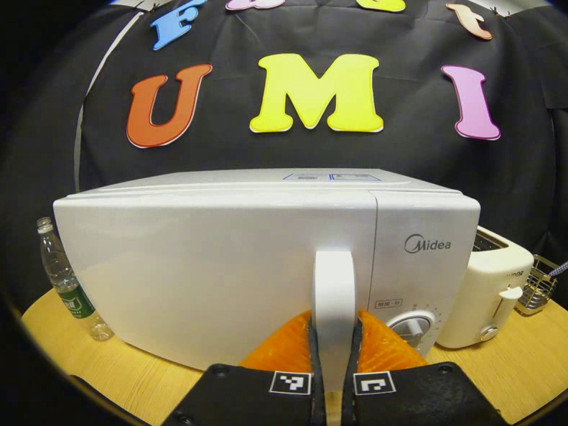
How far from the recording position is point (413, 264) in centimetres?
11.4

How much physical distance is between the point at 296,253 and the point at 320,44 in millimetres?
687

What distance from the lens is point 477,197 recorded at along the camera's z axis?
1.550ft

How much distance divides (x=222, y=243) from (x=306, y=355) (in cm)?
8.1

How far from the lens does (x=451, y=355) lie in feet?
0.587

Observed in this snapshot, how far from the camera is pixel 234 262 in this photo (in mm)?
131

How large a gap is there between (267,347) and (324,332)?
0.031 metres

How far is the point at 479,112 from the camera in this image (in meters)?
0.420

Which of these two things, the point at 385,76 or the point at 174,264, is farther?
the point at 385,76

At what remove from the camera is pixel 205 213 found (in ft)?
0.418

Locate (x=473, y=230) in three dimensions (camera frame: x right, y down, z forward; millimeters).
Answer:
(113, 12, 104)

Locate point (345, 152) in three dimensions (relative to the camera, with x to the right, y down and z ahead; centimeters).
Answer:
(14.5, -16.9, 52.7)

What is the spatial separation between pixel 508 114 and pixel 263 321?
0.858 m

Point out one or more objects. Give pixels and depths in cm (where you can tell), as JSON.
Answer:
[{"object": "plastic water bottle", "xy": [65, 284]}, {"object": "white microwave", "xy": [217, 269], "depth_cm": 13.5}, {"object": "vertical white door handle", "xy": [333, 284], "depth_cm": 10.4}, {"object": "cream toaster", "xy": [490, 290], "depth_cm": 14.4}, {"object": "wire basket", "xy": [535, 292]}]

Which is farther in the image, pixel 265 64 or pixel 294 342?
pixel 265 64

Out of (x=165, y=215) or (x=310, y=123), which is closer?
(x=165, y=215)

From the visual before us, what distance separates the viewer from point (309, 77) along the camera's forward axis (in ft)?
1.684

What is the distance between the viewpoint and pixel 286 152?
0.547 m
